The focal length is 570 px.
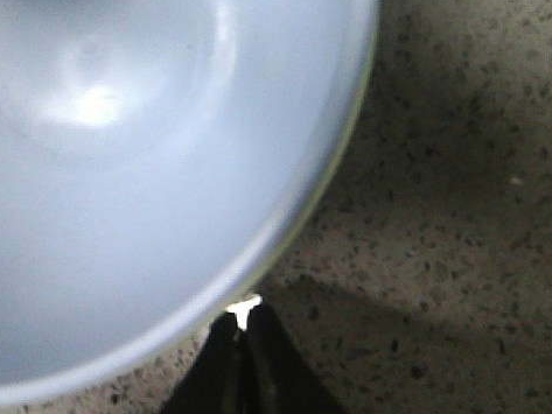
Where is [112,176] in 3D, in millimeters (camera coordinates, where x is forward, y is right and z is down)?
(141, -41, -8)

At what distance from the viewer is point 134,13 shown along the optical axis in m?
0.14

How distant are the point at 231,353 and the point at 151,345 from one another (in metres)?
0.02

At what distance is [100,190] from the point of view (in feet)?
0.46

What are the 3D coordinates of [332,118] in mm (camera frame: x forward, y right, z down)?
(74, 7, -11)

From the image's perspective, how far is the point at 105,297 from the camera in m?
0.11

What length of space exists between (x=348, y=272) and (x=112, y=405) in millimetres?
69

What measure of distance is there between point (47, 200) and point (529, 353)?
11.7 centimetres

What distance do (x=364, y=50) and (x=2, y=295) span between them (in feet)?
0.29

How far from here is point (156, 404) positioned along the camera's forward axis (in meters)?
0.14

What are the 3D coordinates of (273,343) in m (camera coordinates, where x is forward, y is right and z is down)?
(0.097, 0.000, 0.023)

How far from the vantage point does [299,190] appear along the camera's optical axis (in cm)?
7.5

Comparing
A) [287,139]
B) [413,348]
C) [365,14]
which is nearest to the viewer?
[365,14]

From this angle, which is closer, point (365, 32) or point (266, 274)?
point (365, 32)

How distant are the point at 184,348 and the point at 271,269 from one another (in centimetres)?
2.9

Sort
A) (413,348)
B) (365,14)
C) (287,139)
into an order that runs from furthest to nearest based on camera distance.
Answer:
(413,348) → (287,139) → (365,14)

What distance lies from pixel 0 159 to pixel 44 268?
0.119 ft

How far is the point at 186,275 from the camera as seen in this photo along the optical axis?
0.11 metres

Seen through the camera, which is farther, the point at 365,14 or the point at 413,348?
the point at 413,348

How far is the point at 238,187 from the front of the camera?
12.1cm

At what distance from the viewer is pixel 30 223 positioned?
0.434 ft

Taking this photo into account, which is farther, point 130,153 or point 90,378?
point 130,153

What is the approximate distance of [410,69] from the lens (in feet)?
0.46
